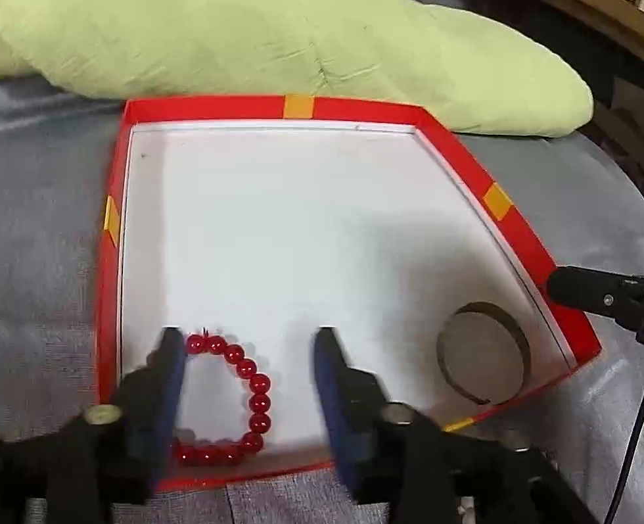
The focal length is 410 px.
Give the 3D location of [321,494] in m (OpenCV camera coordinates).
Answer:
(0.004, 0.099, 0.153)

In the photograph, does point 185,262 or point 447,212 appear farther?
point 447,212

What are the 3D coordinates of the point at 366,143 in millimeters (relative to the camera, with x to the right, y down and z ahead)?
(40, -99, 332)

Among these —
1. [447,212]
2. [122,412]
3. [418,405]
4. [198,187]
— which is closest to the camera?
[122,412]

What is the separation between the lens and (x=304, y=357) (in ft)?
0.630

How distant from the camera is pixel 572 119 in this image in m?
0.438

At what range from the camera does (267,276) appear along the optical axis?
0.717ft

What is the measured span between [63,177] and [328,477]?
260 millimetres

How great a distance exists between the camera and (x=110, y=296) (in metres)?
0.169

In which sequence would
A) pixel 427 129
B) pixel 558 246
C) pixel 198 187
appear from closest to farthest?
pixel 198 187 → pixel 558 246 → pixel 427 129

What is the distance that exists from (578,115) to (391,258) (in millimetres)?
408

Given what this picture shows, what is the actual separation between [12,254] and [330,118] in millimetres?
269

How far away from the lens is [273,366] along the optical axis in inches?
7.30

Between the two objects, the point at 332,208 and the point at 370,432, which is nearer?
the point at 370,432

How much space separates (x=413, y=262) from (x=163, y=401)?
0.192 metres

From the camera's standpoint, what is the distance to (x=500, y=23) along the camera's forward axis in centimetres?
45.5

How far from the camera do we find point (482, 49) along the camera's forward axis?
373mm

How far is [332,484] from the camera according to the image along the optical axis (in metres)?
0.157

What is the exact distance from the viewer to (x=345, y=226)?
0.257 metres

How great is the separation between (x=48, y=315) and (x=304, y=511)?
15.9 cm

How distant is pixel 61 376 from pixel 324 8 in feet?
1.089

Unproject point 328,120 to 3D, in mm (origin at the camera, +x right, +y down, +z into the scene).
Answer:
(8, -120, 332)
